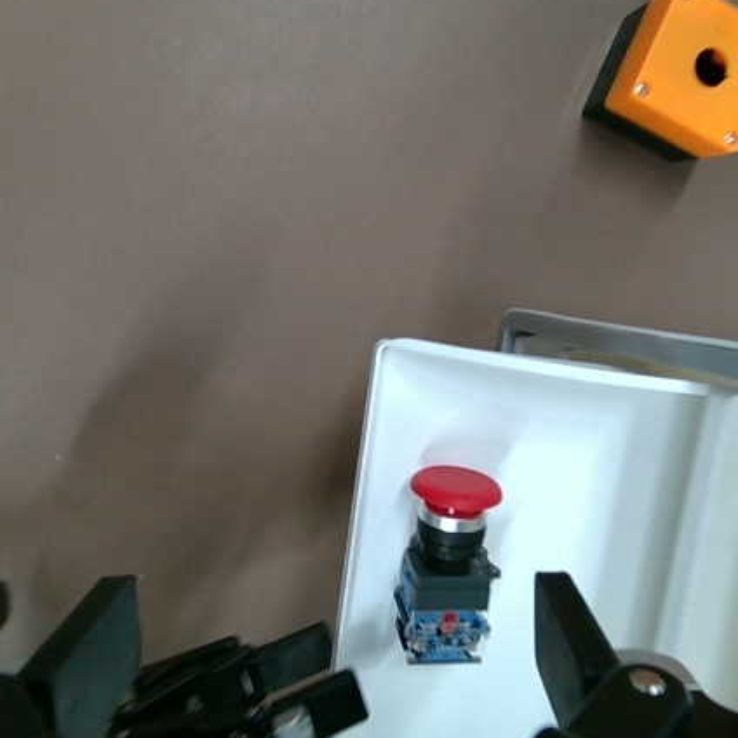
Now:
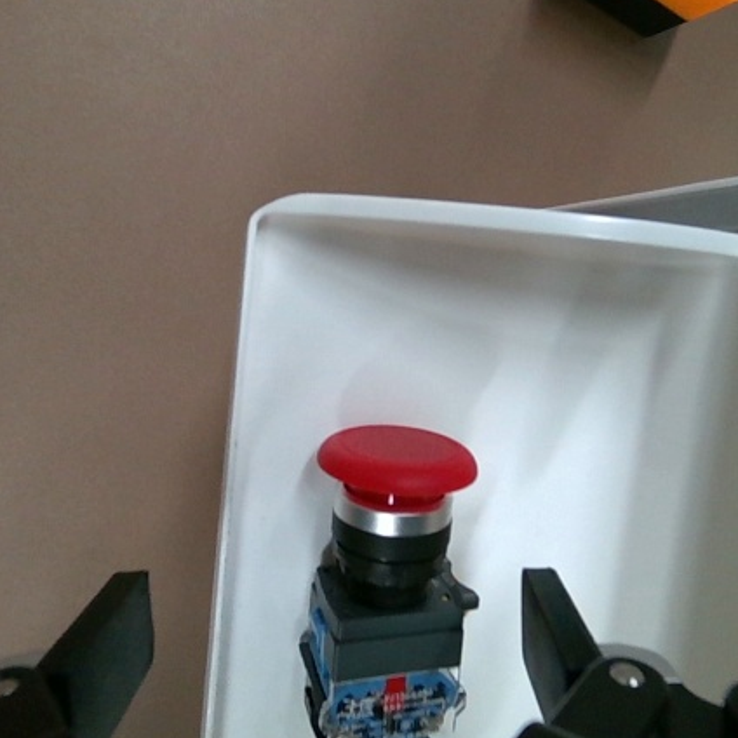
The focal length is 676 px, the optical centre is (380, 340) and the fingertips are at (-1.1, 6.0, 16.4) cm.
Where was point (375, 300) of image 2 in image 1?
[449, 392]
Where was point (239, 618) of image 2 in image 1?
[359, 573]
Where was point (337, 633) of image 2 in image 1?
[417, 583]
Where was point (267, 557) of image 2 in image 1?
[377, 540]
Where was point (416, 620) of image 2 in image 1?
[463, 581]
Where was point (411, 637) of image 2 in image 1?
[460, 591]
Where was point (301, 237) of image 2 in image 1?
[409, 357]
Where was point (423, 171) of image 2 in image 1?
[492, 266]
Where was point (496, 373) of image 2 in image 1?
[522, 435]
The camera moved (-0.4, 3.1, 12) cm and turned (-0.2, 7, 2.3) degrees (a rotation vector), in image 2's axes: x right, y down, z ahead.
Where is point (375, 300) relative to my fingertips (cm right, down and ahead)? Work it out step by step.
Match in image 1: (449, 392)
Lens distortion: small
Corrected for the turn = (449, 392) rotated by (0.2, -7, -2.3) degrees = (368, 388)
Parallax in y = 388 - 300 = 88 px
Pixels from centre = 388 - 340 = 48 px
Depth = (focal length * move down - pixels from centre * move ahead) / parallax = (676 * 3.1 - 48 * 12) / 88 = (2095.6 - 576) / 88 = 1519.6 / 88 = 17.3 cm
Right of the camera = (x - centre x) * depth / focal length = (375 - 380) * 17.3 / 676 = -0.1 cm
Down from the camera = (y - centre y) * depth / focal length = (300 - 340) * 17.3 / 676 = -1.0 cm
Offset = (right, down, depth) - fingertips = (-0.1, -1.0, 17.3) - (-1.1, 6.0, 16.4) = (1.0, -7.0, 0.9) cm
Between the fingers? no
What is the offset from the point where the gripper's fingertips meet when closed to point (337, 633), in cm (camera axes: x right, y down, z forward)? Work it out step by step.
Match in image 1: (417, 583)
Lens distortion: small
Corrected for the turn = (417, 583) rotated by (0.2, -7, -2.3) degrees = (344, 580)
Parallax in y = 580 - 633 = -53 px
Pixels from centre = 580 - 340 = 240 px
Depth = (focal length * move down - pixels from centre * move ahead) / parallax = (676 * 3.1 - 240 * 12) / (-53) = (2095.6 - 2880) / (-53) = -784.4 / (-53) = 14.8 cm
Right of the camera = (x - centre x) * depth / focal length = (337 - 380) * 14.8 / 676 = -0.9 cm
Down from the camera = (y - centre y) * depth / focal length = (633 - 340) * 14.8 / 676 = 6.4 cm
Offset = (right, down, depth) - fingertips = (-0.9, 6.4, 14.8) - (-1.1, 6.0, 16.4) = (0.2, 0.4, -1.6) cm
Between the fingers? yes
